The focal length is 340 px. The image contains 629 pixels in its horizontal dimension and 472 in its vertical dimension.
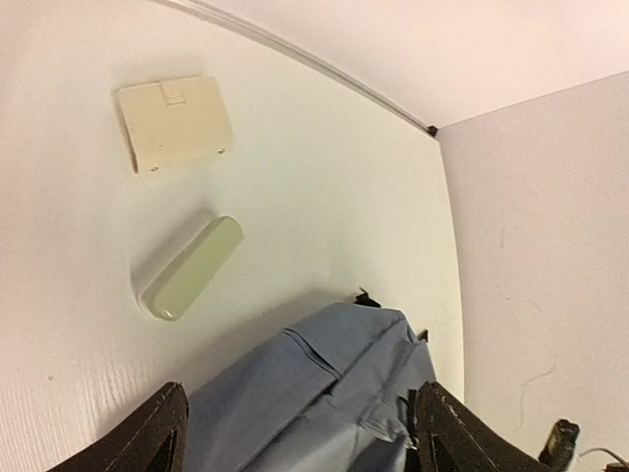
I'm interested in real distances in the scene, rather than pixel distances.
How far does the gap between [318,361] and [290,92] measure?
0.327m

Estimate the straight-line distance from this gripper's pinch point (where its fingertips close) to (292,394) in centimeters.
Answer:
17.0

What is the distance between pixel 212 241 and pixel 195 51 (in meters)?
0.219

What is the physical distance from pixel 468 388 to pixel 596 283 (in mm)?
394

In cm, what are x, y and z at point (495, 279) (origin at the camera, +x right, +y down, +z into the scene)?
(43.8, 11.5, 68.4)

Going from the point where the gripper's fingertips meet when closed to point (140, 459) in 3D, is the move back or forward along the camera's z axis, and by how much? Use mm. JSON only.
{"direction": "back", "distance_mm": 34}

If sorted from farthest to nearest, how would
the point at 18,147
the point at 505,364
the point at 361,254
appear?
1. the point at 505,364
2. the point at 361,254
3. the point at 18,147

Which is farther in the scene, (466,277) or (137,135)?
(466,277)

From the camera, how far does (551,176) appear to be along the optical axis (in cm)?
60.0

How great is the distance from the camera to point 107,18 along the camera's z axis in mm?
247

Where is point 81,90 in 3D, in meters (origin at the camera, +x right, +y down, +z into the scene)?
(-0.196, -0.121, 0.229)

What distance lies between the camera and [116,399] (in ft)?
0.697

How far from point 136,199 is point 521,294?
753 mm

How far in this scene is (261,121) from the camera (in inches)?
14.65

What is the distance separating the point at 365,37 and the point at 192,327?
47.2 cm

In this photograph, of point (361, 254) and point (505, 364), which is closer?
point (361, 254)

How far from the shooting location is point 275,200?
0.368 meters

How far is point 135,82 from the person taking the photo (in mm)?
267

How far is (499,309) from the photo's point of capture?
0.670 m

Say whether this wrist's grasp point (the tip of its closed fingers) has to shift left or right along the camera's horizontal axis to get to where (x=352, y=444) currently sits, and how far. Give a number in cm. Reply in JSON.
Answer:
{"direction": "right", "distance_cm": 3.8}

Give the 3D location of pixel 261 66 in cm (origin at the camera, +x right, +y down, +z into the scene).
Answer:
(-5.6, -20.7, 38.8)

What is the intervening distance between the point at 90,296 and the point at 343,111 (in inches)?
16.72

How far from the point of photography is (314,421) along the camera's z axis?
0.755 ft

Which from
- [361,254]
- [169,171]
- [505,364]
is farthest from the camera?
[505,364]

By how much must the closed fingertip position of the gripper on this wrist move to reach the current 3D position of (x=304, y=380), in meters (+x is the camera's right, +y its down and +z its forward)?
(-0.002, 0.072, 0.165)

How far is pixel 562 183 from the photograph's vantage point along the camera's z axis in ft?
1.908

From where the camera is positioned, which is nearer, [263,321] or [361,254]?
[263,321]
